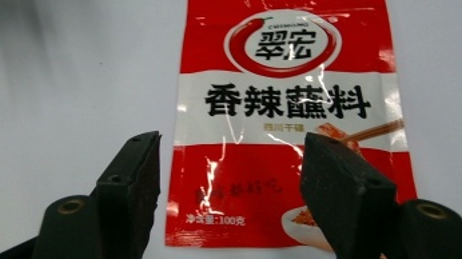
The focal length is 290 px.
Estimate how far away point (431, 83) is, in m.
0.211
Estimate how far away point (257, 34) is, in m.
0.232
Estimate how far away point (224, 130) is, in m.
0.200
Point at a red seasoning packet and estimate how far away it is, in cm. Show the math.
Location: (289, 72)
Opposite edges: (178, 110), (399, 110)
Apparent size = 399 − 178 = 221 px
Real size ≈ 15.4 cm
Distance from the camera = focal length × real size ÷ apparent size = 290 × 15.4 ÷ 221 = 20.2 cm
